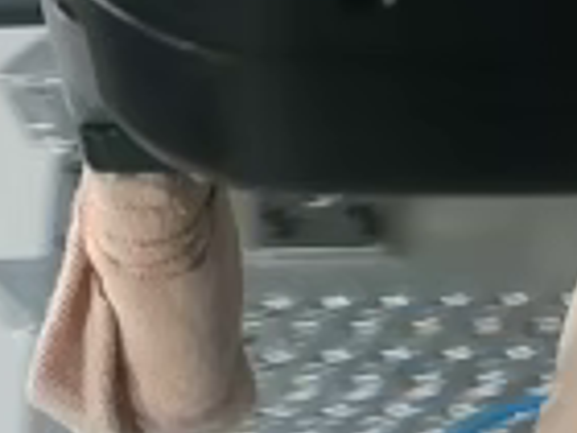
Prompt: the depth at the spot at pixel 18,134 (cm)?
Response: 51.6 cm

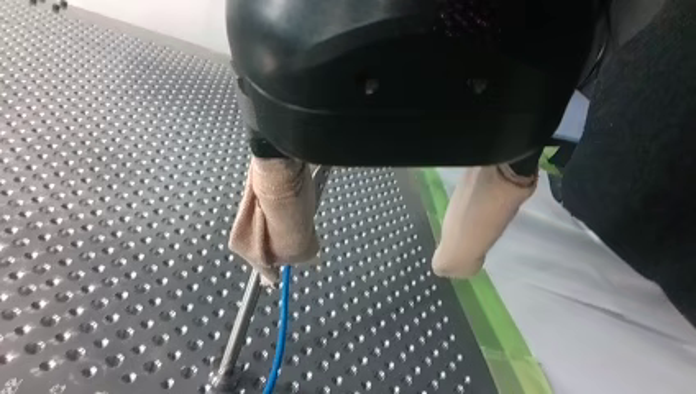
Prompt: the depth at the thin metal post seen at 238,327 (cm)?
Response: 26.7 cm

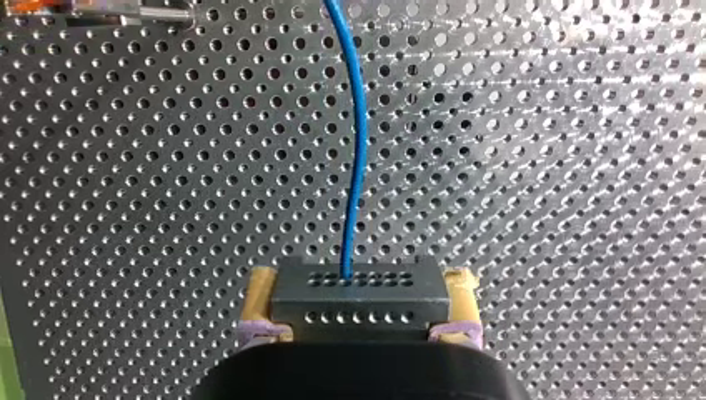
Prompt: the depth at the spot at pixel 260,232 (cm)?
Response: 40.9 cm

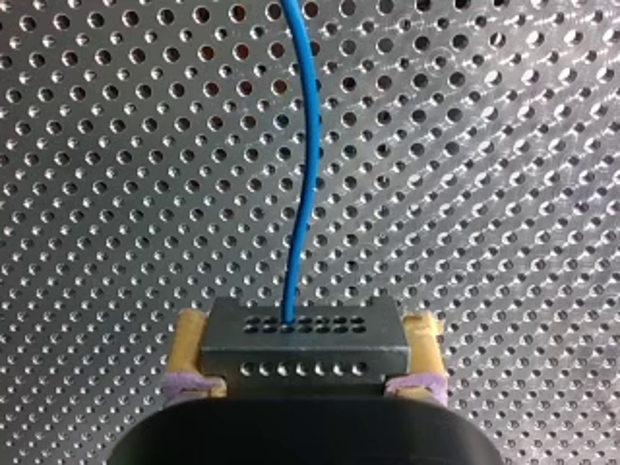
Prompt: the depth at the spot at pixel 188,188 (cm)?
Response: 37.3 cm

